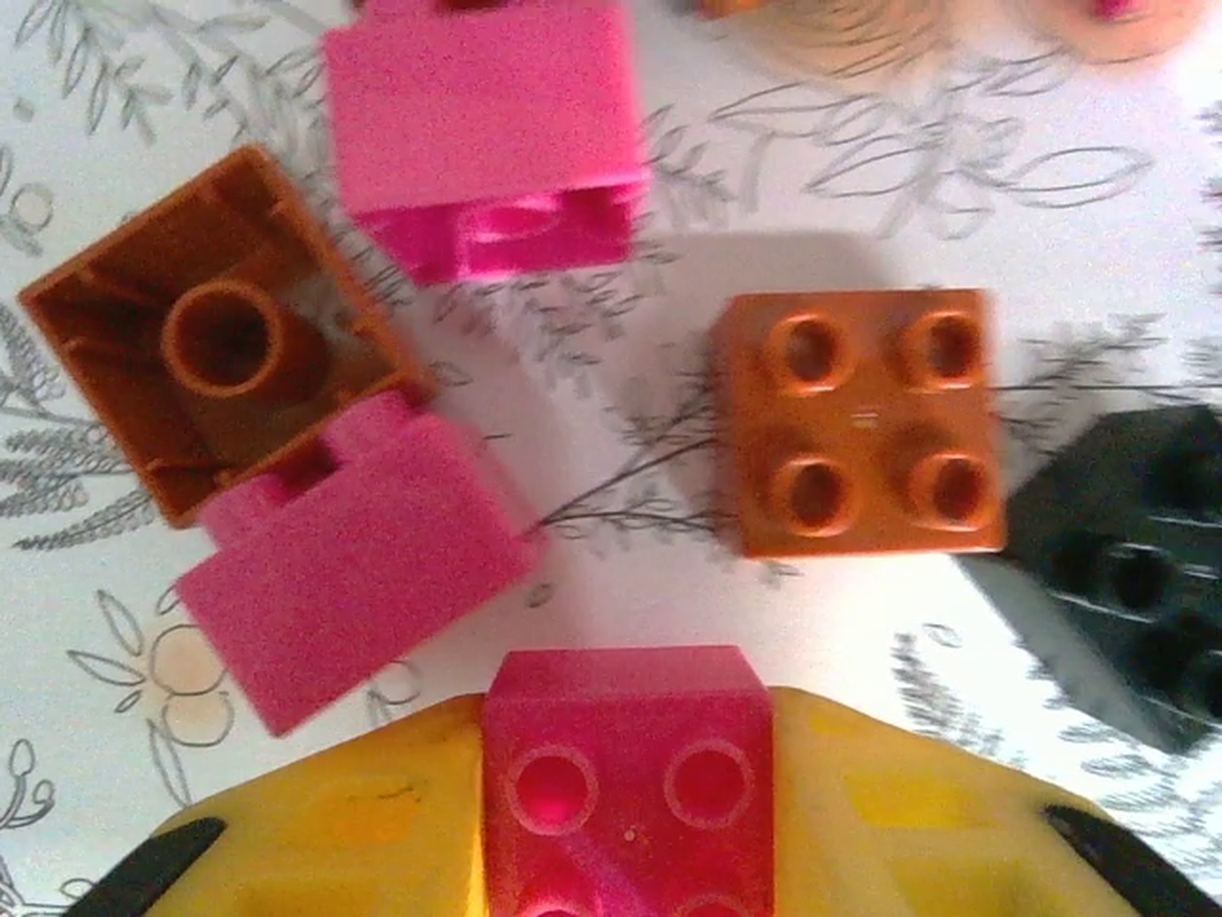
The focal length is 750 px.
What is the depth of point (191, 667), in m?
0.104
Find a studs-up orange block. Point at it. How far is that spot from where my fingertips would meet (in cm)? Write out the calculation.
Where the fingertips would meet: pixel (631, 732), depth ≈ 9.4 cm
Studs-up orange block: pixel (860, 421), depth ≈ 8.6 cm
Forward = object depth − fingertip depth = 8.6 − 9.4 = -0.8 cm
Right of the fingertips ≈ 2.6 cm
Down from the fingertips ≈ -3.9 cm
Straight-line distance = √(forward² + right² + down²) = √((-0.8)² + 2.6² + (-3.9)²) = 4.8 cm
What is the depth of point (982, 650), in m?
0.107
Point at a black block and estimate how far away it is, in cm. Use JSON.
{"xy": [1127, 574], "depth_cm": 8.7}
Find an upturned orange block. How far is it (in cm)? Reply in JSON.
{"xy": [210, 354], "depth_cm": 8.9}
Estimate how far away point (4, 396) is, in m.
0.104
